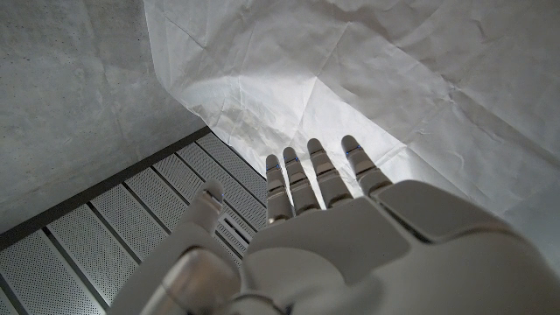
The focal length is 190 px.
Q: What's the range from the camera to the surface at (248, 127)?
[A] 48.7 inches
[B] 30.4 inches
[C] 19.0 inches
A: B
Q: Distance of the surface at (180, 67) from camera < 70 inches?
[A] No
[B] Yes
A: B
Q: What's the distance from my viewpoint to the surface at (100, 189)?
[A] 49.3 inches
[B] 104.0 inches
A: A
